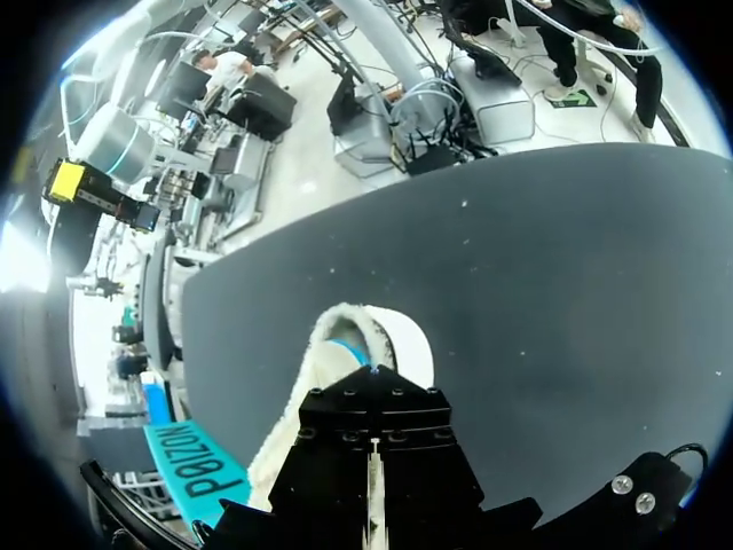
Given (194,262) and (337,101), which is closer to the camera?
(337,101)

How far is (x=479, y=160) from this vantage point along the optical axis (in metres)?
0.159

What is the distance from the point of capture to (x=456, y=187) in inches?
6.58

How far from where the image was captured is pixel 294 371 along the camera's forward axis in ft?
0.752

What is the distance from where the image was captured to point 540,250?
132mm

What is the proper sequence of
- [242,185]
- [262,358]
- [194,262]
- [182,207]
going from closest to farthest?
1. [262,358]
2. [194,262]
3. [242,185]
4. [182,207]

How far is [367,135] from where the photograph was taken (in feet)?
2.555

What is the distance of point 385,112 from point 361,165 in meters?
0.266

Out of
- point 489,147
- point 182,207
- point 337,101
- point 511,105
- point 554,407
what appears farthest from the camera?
point 182,207

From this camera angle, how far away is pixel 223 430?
1.049 feet

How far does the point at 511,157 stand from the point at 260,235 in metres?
1.692

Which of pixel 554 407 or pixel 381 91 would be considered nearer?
pixel 554 407

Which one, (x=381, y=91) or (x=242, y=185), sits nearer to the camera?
(x=381, y=91)

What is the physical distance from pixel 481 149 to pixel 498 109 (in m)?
0.203

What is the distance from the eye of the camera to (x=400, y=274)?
183 mm

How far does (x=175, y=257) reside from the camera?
0.921m

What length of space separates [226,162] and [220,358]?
1.683m

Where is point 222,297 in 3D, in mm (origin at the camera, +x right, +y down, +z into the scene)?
(-245, 25, 338)

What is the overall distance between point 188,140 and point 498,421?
248.2 centimetres

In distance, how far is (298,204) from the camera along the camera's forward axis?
137.9 centimetres

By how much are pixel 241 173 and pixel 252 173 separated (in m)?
0.108

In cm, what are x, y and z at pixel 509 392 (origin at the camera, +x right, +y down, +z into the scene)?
(8.9, 7.3, 13.0)

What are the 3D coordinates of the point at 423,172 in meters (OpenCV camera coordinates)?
(0.191, -0.426, 0.863)
